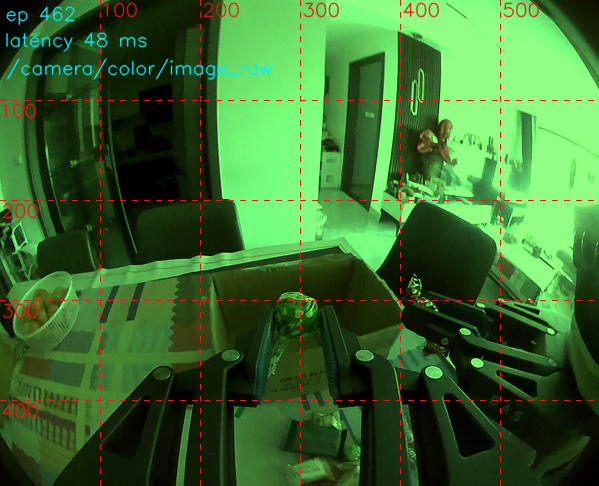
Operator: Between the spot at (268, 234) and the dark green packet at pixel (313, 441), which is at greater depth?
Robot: the spot at (268, 234)
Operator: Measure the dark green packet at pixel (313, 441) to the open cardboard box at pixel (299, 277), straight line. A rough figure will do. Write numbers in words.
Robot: twenty-five centimetres
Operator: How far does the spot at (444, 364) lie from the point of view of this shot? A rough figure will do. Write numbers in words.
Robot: thirty-four centimetres
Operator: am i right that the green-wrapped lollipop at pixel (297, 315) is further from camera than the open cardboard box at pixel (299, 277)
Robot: no
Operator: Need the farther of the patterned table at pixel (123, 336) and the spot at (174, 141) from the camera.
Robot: the spot at (174, 141)
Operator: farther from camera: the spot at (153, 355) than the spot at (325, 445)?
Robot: yes
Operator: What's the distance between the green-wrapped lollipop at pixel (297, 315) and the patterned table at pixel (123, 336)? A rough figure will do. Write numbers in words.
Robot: forty-seven centimetres
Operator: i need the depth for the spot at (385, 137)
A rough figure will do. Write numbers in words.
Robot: two hundred twenty-one centimetres
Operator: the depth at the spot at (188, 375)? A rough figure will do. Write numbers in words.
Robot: seven centimetres
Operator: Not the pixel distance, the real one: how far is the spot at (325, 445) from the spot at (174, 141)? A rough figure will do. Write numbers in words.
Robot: one hundred sixty-three centimetres
